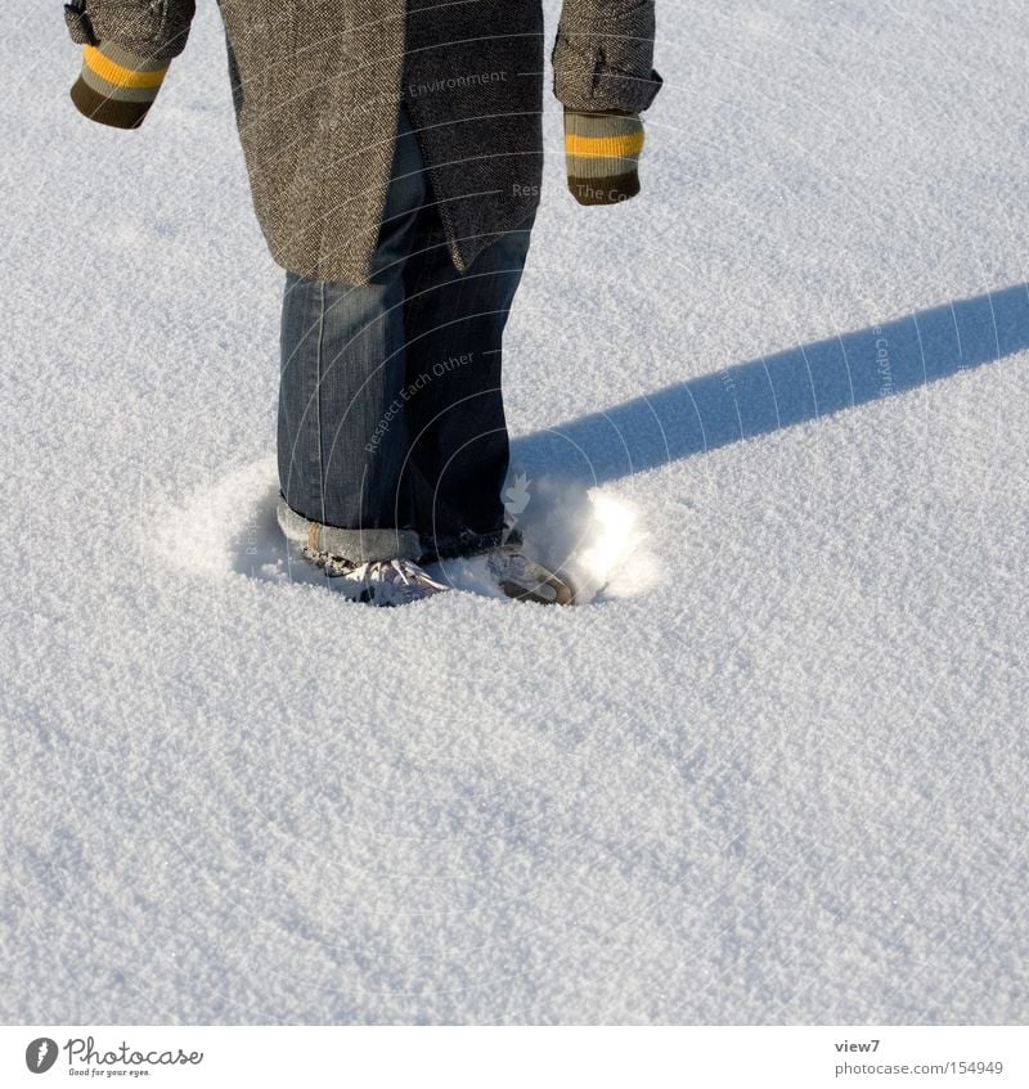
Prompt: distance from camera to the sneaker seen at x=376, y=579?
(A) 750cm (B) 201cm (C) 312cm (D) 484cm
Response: C

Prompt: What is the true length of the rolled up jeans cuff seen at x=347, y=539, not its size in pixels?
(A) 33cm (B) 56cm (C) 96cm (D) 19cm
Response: D

